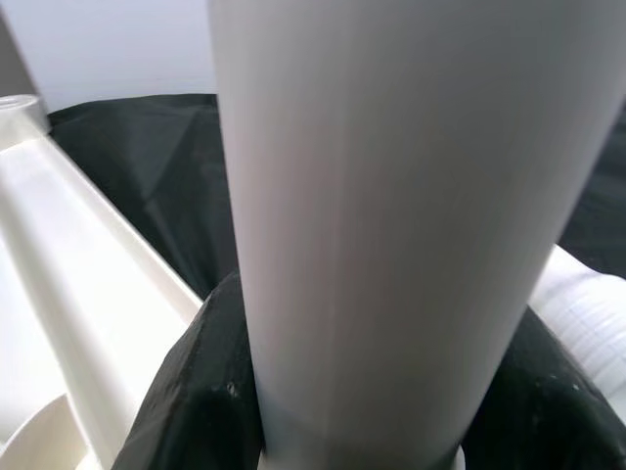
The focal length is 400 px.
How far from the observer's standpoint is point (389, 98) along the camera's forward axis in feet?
0.13

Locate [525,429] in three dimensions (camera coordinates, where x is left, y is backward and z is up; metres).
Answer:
(-0.031, -0.057, -0.029)

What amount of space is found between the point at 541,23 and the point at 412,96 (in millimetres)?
13

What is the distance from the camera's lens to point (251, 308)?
5.6 centimetres

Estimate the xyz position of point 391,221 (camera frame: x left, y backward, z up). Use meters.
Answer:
(-0.009, -0.046, 0.001)

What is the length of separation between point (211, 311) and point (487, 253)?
43 millimetres

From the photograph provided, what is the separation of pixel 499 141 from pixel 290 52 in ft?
0.08

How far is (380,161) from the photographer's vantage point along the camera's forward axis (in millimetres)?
43

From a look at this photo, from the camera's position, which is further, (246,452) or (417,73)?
(246,452)

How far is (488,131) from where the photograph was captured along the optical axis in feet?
0.13

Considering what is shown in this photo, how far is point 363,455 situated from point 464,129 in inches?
1.87

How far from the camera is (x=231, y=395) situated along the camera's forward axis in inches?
2.14

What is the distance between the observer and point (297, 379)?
54 millimetres

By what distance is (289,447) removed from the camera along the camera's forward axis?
0.06 m

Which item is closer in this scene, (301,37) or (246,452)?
(301,37)

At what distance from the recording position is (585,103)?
4.2 centimetres

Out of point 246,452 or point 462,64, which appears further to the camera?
point 246,452

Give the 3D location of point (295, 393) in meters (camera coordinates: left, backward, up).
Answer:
(0.002, -0.055, -0.023)

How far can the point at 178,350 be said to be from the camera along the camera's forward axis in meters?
0.06
